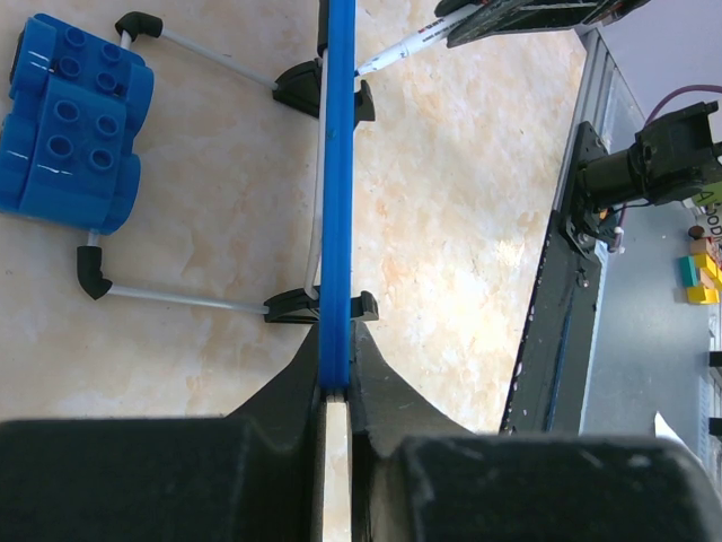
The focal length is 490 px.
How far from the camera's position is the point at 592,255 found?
616 millimetres

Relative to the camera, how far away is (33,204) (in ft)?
0.65

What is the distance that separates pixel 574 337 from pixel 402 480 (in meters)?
0.57

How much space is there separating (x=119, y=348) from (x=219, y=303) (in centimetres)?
5.7

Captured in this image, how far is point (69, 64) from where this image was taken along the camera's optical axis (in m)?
0.21

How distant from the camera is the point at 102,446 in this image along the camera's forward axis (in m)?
0.03

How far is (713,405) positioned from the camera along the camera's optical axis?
0.85 meters

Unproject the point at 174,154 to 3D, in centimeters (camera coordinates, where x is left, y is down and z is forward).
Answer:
(10.5, -6.6, 26.9)

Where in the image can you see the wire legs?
(179, 296)

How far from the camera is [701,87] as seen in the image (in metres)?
0.79

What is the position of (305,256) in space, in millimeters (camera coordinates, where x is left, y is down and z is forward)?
(37, -9, 319)

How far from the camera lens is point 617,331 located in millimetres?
635

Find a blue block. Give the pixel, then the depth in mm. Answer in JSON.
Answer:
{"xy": [72, 124], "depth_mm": 202}

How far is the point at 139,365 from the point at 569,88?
2.145 ft

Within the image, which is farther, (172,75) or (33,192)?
(172,75)

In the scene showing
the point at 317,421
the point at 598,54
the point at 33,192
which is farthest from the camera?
the point at 598,54

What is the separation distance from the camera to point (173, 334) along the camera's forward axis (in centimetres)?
25.2

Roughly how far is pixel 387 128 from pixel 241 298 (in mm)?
197
